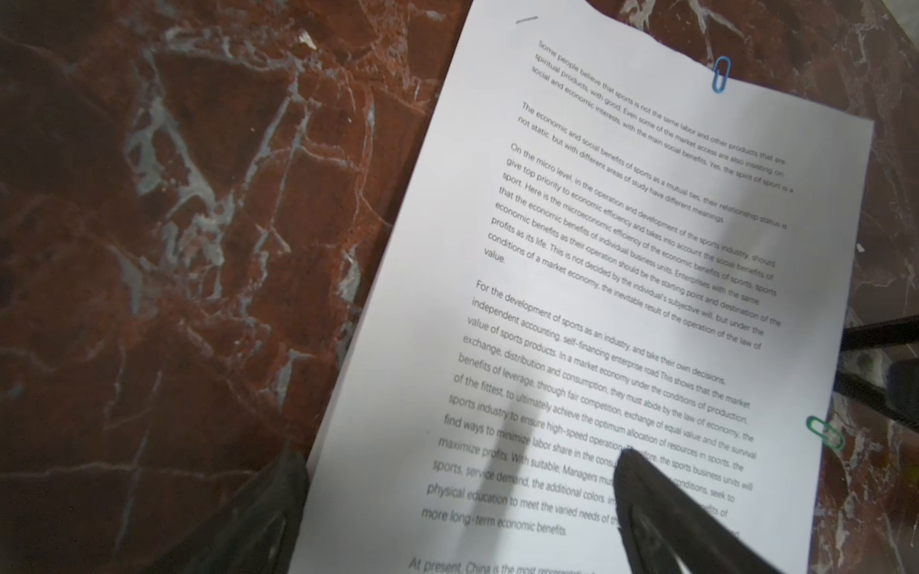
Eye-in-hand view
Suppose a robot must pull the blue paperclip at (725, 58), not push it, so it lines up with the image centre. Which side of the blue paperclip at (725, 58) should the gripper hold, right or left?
Left.
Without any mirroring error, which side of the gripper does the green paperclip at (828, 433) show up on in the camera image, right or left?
Right.
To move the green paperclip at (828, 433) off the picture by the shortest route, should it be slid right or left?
Right.
